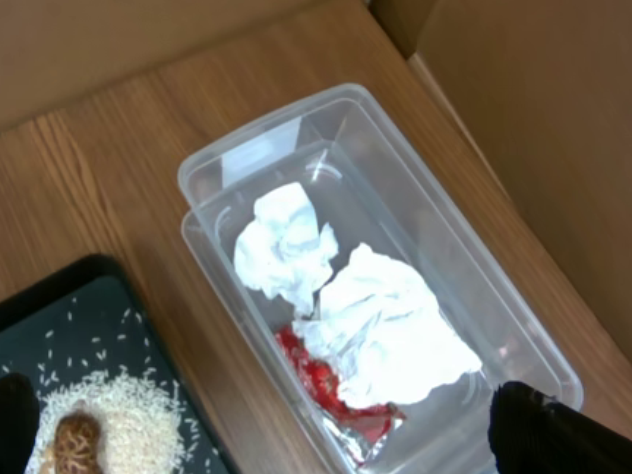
Q: How far does the camera sit from the red wrapper at pixel (x=326, y=385)? Tell me briefly.
A: Roughly 41.0 cm from the viewpoint.
Q: Which is closer: pixel (x=277, y=25), pixel (x=584, y=147)? Answer in a sentence.
A: It looks like pixel (x=584, y=147) is nearer.
Q: what's the gap in depth from pixel (x=28, y=120) to pixel (x=405, y=40)
Tell me briefly.
A: Roughly 14.6 cm farther from the camera.
Q: whats closer to the camera pixel (x=521, y=37) or pixel (x=414, y=12)
Tell me briefly.
A: Looks like pixel (x=521, y=37).
